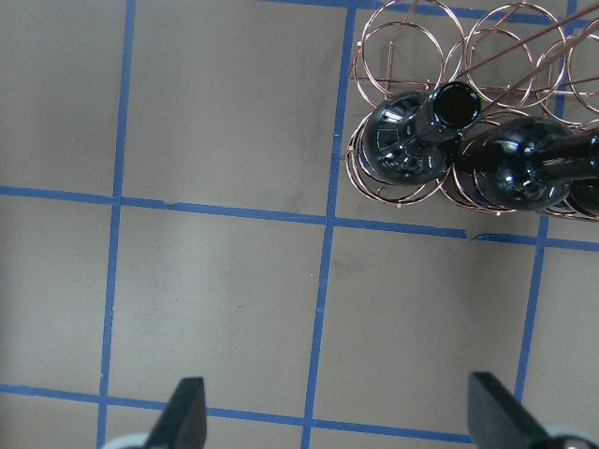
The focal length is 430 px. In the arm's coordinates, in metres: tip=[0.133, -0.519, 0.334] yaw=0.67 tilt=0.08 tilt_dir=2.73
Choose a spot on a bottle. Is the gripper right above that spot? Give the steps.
Bottle: at (416, 159)
Where the gripper would land: (324, 268)
Gap right in the picture ~ 0.065 m
Gap up in the picture ~ 0.102 m
Picture right, in the arm's axes = (cos(yaw), sin(yaw)) = (cos(0.67), sin(0.67)) = (0.784, 0.621)
Picture up, in the arm's axes = (-sin(yaw), cos(yaw)) = (-0.621, 0.784)
Move = gap right * picture right + gap up * picture up = 0.065 * (0.784, 0.621) + 0.102 * (-0.621, 0.784) = (-0.012, 0.120) m
New position = tip + move = (0.133, -0.519) + (-0.012, 0.120) = (0.121, -0.399) m
Length of the move = sqrt((-0.012)**2 + 0.120**2) = 0.121 m
Lined up (within 0.02 m)? 0.121 >= 0.02, so no
